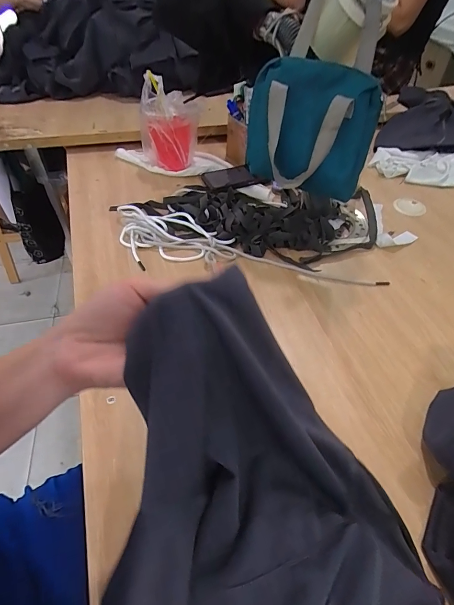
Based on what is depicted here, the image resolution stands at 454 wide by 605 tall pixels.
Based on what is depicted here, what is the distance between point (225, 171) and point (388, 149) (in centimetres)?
43.1

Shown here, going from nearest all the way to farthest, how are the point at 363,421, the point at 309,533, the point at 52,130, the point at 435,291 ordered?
the point at 309,533 → the point at 363,421 → the point at 435,291 → the point at 52,130

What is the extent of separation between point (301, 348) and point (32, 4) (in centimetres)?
125.2

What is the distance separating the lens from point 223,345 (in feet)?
0.713

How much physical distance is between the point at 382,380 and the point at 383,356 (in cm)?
4.2

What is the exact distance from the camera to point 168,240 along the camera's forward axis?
0.671 metres

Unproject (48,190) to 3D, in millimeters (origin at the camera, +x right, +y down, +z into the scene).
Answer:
(-625, -391, 1223)

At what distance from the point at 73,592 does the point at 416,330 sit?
54.0cm

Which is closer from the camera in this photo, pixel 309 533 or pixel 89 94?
pixel 309 533

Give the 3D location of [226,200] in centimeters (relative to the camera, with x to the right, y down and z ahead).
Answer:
(0.0, -20.4, 70.2)

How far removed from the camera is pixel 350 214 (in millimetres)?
741

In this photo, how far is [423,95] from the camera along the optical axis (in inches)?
41.30

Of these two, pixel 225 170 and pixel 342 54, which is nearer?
pixel 342 54

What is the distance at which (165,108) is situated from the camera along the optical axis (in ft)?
2.414

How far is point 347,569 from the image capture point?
0.882 ft

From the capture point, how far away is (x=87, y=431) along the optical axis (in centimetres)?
43.5

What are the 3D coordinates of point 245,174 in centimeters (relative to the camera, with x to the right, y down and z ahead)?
(4.4, -30.4, 83.2)

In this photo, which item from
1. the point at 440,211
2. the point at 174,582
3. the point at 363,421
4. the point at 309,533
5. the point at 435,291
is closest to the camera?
the point at 174,582

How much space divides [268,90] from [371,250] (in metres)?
0.333

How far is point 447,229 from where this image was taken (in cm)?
71.6

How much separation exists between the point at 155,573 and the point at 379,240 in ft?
2.039

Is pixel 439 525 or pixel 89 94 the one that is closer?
pixel 439 525

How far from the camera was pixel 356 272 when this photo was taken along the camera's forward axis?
619 millimetres
